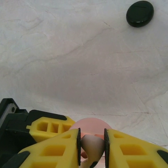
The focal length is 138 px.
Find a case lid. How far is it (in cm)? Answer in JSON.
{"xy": [91, 125], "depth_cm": 12.7}
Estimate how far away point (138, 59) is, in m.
0.253
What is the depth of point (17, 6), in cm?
44.3
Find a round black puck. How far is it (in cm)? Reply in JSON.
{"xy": [140, 13], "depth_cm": 24.8}
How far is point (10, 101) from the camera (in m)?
0.154
